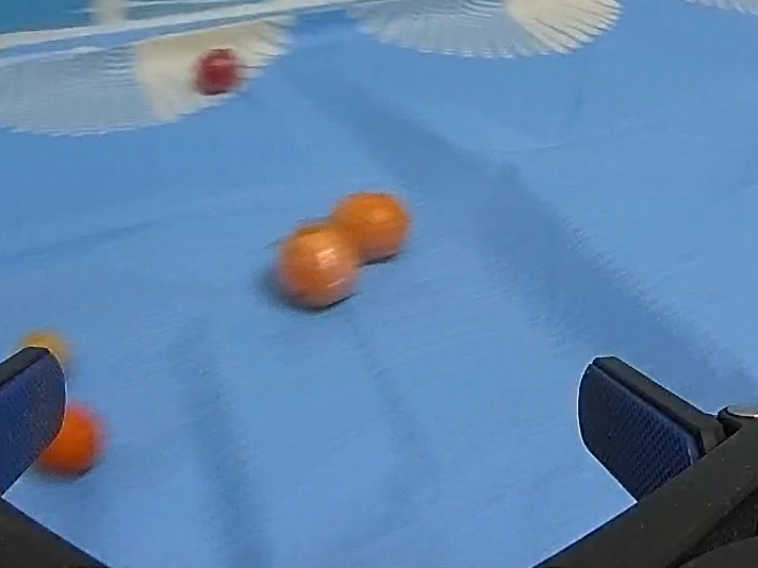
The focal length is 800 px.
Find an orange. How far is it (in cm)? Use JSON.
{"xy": [319, 259], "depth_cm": 37.1}
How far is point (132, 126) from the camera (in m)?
0.516
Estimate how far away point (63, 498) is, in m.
0.286
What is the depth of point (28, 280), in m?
0.396
